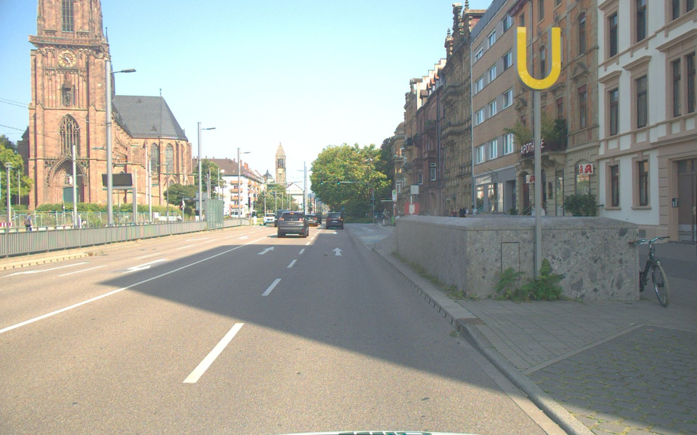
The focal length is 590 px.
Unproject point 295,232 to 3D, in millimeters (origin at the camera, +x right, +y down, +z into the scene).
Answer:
(-3674, 1119, 36584)

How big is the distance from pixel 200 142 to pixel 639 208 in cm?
3518

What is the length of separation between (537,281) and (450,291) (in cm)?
162

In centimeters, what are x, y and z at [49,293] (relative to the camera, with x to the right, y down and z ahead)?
(-614, 153, 1179)

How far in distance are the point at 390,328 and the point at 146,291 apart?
5.90 m

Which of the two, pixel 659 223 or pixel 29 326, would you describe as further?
pixel 659 223

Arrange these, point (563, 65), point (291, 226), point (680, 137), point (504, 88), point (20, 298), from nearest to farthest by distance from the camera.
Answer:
point (563, 65) → point (20, 298) → point (680, 137) → point (291, 226) → point (504, 88)

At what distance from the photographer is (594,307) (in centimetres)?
926

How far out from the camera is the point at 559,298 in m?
10.1

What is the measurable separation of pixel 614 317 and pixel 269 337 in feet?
16.2

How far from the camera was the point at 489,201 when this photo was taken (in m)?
50.9

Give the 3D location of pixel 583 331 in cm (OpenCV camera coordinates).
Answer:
(291, 142, 745)

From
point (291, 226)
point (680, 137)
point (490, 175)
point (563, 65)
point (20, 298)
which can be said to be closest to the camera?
point (563, 65)

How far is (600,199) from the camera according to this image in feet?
97.2

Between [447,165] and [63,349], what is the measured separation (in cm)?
6417

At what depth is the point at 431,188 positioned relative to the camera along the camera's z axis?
7383 cm

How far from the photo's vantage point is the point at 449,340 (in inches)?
288

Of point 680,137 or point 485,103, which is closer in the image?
point 680,137

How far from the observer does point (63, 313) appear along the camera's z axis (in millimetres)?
9060

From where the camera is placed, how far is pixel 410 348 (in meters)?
6.84

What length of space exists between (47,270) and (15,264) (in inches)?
89.9

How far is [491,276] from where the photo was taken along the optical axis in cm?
1011

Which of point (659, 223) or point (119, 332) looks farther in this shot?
point (659, 223)
